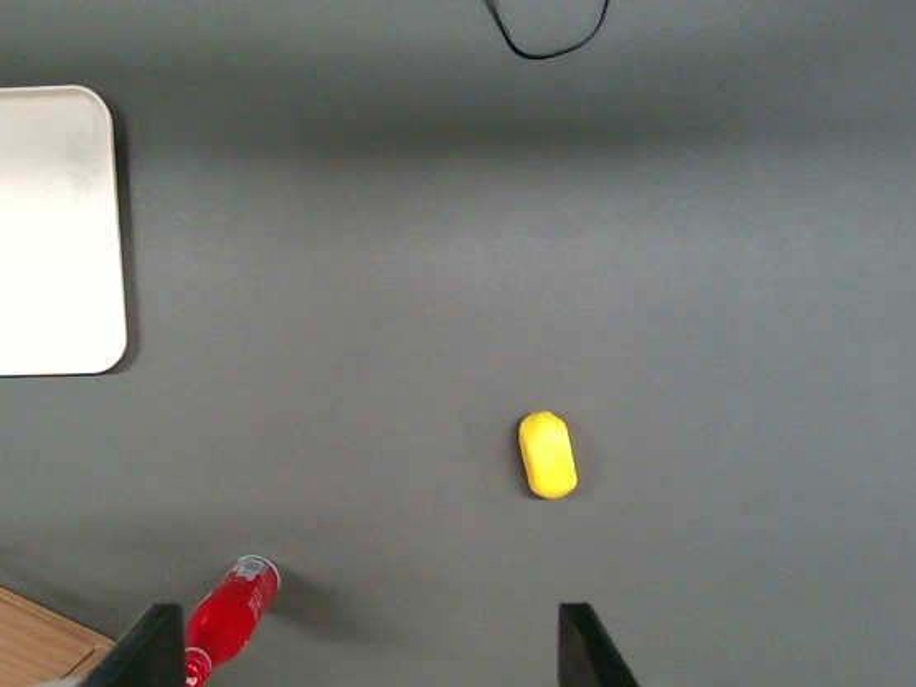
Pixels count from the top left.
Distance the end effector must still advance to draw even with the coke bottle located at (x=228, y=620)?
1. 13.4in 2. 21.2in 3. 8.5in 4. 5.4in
1
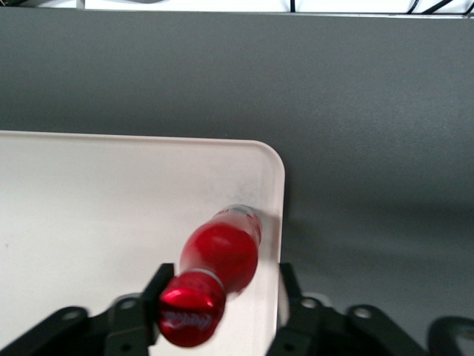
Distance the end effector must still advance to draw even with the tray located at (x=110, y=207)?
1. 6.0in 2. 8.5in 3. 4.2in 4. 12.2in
1
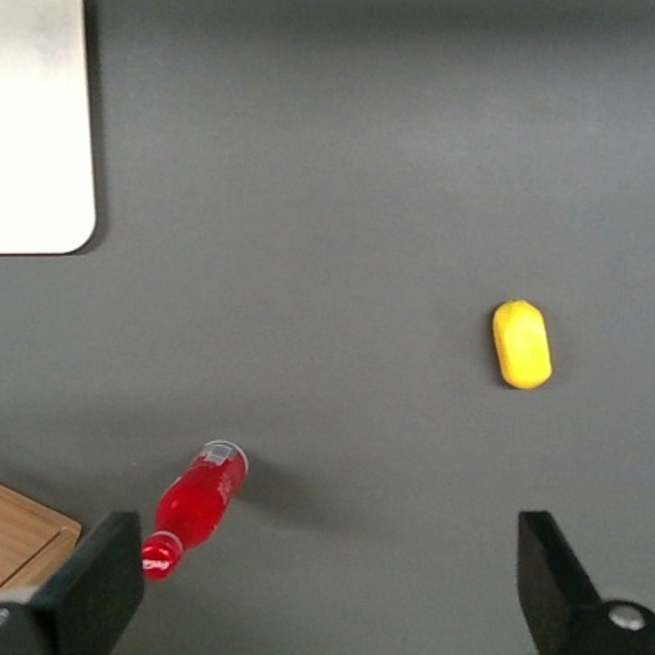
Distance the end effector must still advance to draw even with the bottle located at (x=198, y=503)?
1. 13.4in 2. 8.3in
1
